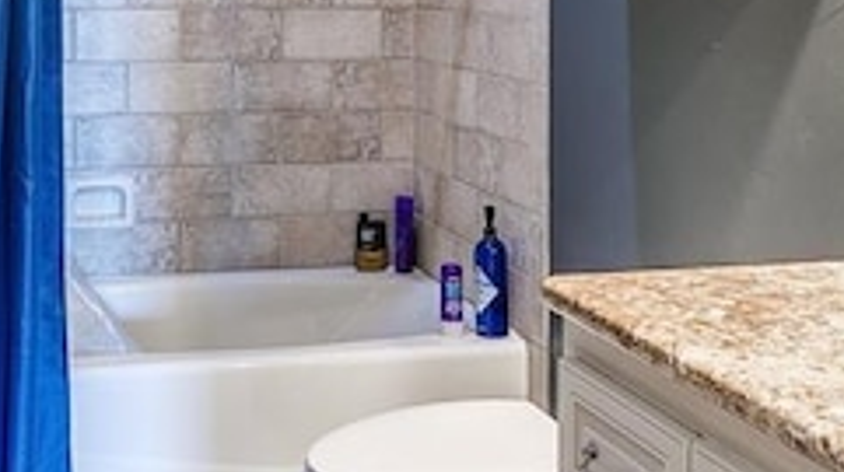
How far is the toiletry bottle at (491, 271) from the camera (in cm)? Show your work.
Edges: (491, 205), (490, 338)
Actual span ≈ 29.6 cm
Apparent span = sqrt((491 - 490)^2 + (338 - 205)^2) = 133 px
Focal length ≈ 1460 px
Depth = focal length * actual span / apparent span = 1460 * 29.6 / 133 = 324.9 cm
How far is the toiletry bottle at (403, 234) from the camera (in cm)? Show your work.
Edges: (404, 193), (404, 274)
Actual span ≈ 21.1 cm
Apparent span = 274 - 193 = 81 px
Depth = focal length * actual span / apparent span = 1460 * 21.1 / 81 = 380.3 cm
